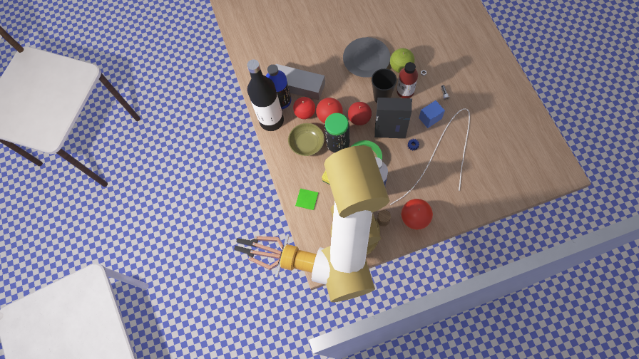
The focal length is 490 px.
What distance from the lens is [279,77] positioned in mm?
1393

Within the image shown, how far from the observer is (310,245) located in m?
1.369

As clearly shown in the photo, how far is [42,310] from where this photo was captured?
1799 mm

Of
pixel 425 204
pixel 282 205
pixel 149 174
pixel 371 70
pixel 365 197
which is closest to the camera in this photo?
pixel 365 197

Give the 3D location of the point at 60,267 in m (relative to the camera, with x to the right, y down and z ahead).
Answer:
(-1.218, 0.415, 2.327)

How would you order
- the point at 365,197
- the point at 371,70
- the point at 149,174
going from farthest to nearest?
the point at 149,174 > the point at 371,70 > the point at 365,197

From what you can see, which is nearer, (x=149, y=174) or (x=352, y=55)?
(x=352, y=55)

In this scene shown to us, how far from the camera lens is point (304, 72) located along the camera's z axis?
1.512 m

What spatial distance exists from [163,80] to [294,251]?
1.864 meters

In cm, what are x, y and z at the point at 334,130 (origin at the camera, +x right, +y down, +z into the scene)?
(4.2, -13.2, 133.8)

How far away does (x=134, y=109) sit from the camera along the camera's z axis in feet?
8.538

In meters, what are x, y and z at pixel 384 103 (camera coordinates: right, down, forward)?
(0.171, -0.202, 1.312)

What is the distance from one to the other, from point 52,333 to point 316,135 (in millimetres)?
1201

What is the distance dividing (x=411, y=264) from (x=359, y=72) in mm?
1038

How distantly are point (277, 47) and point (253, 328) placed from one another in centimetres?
123.6

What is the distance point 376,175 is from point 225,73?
6.203 feet

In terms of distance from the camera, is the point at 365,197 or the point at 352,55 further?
the point at 352,55

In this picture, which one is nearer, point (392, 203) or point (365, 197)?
point (365, 197)

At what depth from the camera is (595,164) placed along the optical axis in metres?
2.338

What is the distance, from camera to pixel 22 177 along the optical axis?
98.58 inches

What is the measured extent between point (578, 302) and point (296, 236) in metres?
1.447

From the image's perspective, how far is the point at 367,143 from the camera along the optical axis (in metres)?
1.439

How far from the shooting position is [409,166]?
1432 millimetres
